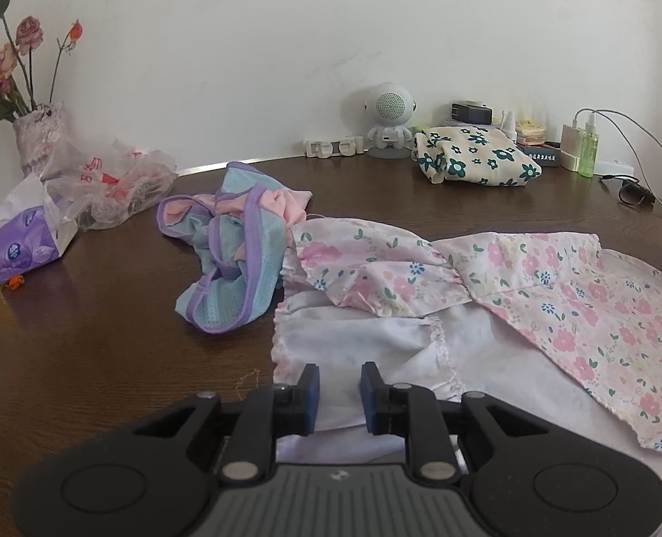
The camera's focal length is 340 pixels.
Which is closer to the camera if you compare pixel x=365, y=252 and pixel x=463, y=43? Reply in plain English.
Pixel x=365, y=252, by the look of it.

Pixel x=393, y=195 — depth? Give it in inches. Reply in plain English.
Roughly 15.4 inches from the viewpoint.

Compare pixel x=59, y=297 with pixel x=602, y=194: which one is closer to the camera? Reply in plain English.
Pixel x=59, y=297, by the look of it.

